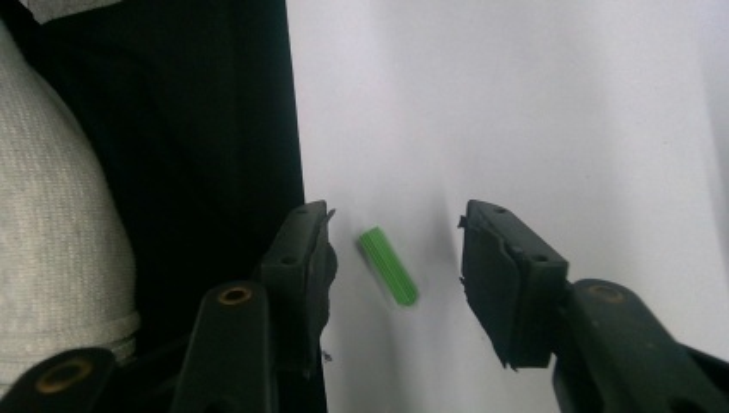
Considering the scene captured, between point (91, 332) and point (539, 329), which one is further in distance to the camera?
point (91, 332)

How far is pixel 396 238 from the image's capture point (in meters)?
0.118

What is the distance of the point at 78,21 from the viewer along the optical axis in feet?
0.824

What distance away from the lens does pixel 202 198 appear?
0.732 feet

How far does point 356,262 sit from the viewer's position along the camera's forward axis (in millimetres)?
118

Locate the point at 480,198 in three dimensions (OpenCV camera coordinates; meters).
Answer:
(0.037, -0.002, 0.118)

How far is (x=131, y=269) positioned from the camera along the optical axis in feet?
0.569

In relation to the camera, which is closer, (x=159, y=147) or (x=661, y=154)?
(x=661, y=154)

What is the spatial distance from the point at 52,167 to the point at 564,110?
19.2 cm

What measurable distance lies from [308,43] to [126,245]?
0.128 m

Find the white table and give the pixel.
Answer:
(533, 104)

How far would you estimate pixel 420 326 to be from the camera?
4.59 inches

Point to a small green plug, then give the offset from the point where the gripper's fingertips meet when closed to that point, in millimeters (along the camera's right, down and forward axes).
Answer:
[389,265], offset (-1, 12, 2)

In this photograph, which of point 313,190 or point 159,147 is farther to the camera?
point 159,147

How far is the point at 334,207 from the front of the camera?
0.393 ft

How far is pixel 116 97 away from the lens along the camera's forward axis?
0.222 m

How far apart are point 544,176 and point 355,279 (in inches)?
2.67

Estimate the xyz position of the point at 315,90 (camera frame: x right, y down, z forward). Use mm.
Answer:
(-16, -38, 121)

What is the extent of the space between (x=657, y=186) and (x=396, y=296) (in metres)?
0.088
